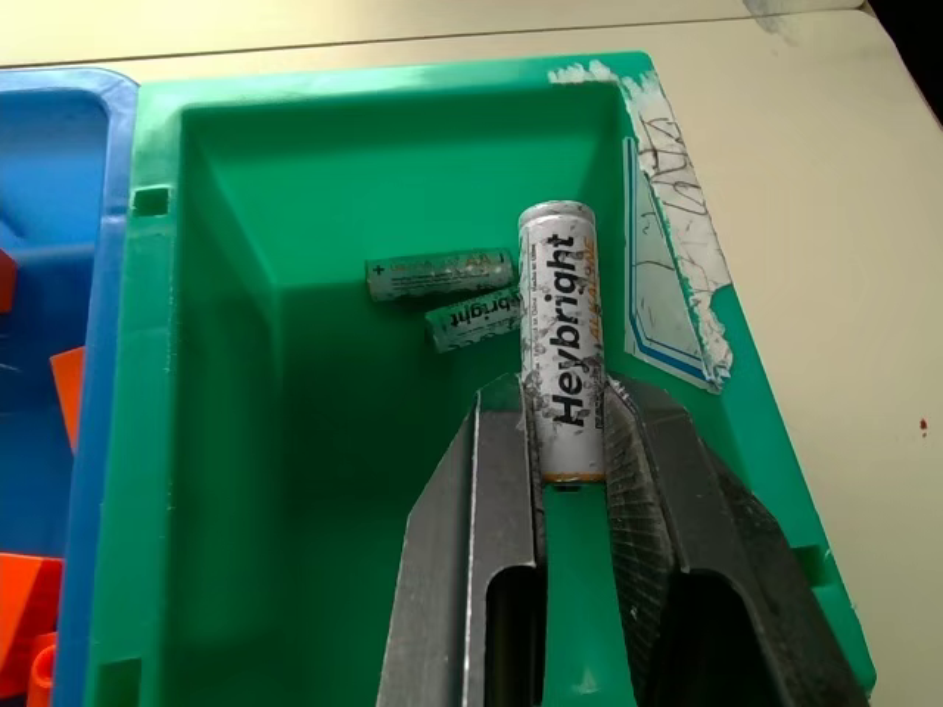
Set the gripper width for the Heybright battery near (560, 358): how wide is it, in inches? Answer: approx. 0.5 inches
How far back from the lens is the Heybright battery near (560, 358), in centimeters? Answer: approx. 9.6 centimeters
